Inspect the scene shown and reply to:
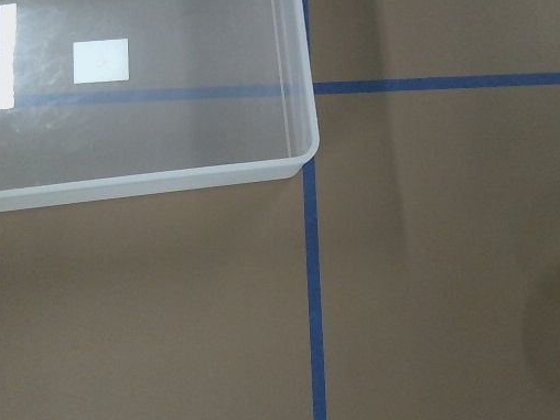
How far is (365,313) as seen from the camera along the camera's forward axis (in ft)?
1.302

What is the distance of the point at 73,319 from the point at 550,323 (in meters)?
0.369

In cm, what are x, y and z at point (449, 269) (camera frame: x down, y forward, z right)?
(4.6, 39.8, 13.2)

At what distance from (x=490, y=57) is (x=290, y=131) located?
174mm

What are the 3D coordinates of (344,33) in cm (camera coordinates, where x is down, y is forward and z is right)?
(-14.5, 42.0, 5.3)

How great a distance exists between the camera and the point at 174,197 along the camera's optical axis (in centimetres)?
40.9

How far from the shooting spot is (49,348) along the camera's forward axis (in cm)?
40.0

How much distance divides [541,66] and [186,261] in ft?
1.073

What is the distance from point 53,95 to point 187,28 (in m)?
0.122

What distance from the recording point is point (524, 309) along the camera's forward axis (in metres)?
0.394

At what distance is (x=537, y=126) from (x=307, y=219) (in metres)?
0.200

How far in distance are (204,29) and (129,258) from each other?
19.6 cm

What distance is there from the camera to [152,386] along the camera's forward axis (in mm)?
395

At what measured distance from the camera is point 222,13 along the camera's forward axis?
42.4cm

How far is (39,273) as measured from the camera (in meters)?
0.406

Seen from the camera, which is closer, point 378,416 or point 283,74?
point 378,416

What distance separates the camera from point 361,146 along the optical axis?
41.0 cm

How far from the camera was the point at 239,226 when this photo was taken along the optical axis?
1.331ft

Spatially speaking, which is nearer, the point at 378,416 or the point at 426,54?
the point at 378,416

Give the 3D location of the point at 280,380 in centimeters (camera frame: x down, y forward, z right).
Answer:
(13.1, 39.3, 0.0)
